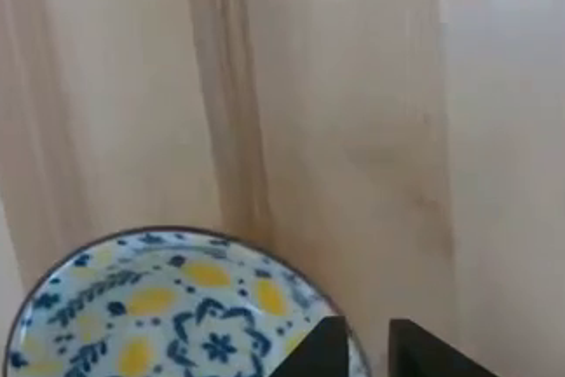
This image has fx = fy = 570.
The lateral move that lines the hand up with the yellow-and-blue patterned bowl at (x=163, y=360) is 6.9 centimeters to the left.
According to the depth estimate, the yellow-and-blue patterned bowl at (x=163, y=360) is 21.9 centimeters from the camera.
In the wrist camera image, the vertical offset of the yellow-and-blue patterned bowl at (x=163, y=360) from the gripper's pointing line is 6.4 centimeters down.
